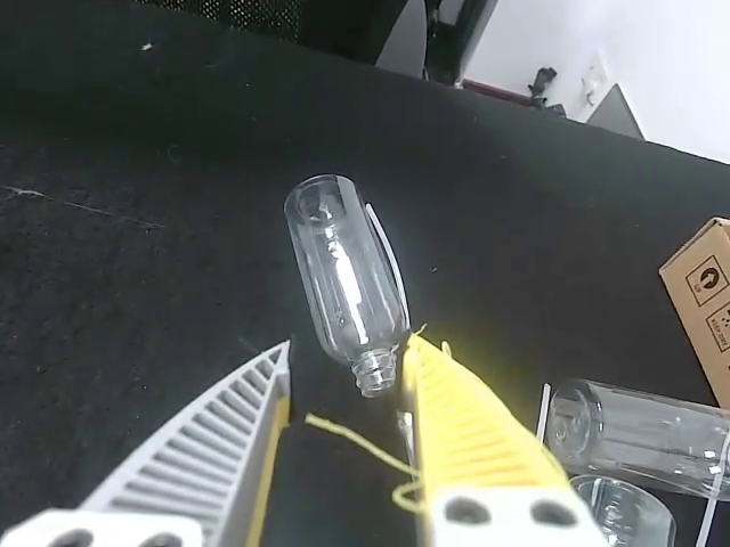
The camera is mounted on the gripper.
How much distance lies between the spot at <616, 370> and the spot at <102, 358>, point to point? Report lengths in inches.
10.6 in
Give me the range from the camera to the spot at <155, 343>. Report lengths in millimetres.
254 mm
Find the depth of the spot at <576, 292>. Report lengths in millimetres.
328 mm
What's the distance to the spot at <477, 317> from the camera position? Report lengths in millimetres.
302 mm
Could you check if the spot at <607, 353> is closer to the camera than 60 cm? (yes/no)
Yes
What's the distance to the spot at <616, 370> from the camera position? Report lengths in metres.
0.288 m
